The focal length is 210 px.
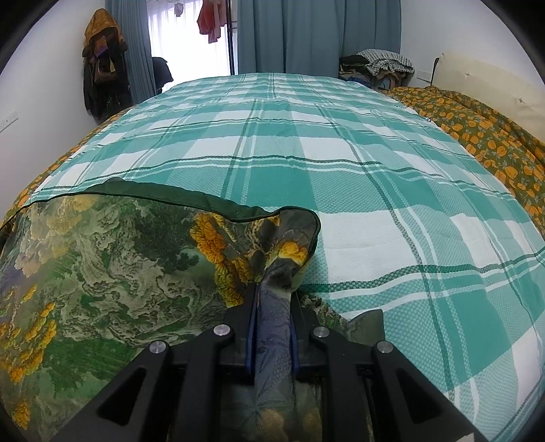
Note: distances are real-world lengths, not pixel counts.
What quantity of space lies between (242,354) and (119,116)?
97.0 centimetres

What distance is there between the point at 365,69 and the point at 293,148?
6.740 ft

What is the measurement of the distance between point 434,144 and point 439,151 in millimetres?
45

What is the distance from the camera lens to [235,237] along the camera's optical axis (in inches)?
5.40

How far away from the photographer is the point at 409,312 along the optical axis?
0.111 meters

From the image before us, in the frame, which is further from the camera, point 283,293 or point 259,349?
point 283,293

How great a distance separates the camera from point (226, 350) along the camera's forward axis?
6.8cm

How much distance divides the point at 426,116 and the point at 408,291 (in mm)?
860

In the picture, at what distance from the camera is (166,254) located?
0.118 m

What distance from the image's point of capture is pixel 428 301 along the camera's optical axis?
4.51 inches

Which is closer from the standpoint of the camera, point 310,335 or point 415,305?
point 310,335

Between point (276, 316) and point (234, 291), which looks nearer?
point (276, 316)

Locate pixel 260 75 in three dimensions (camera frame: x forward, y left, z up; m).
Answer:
(1.025, 0.055, 0.974)

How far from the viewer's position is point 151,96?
1.709 metres

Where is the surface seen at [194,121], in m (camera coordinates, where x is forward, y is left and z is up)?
(0.379, 0.158, 0.238)

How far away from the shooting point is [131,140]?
346 millimetres

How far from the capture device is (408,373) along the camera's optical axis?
0.046 meters
